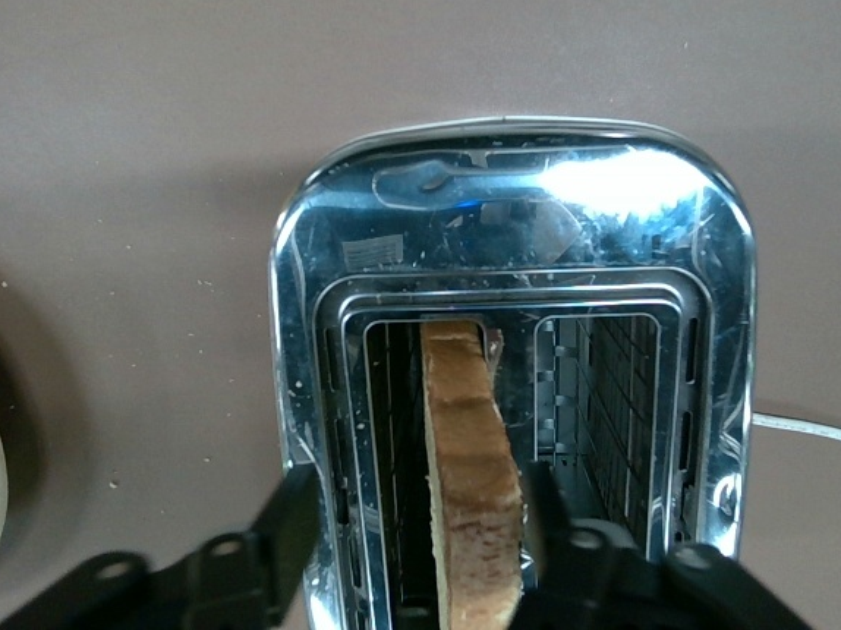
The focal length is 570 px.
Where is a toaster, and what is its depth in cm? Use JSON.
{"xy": [592, 241], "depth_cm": 16.1}
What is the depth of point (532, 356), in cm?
23.1
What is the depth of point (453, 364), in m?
0.173
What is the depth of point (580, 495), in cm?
32.5
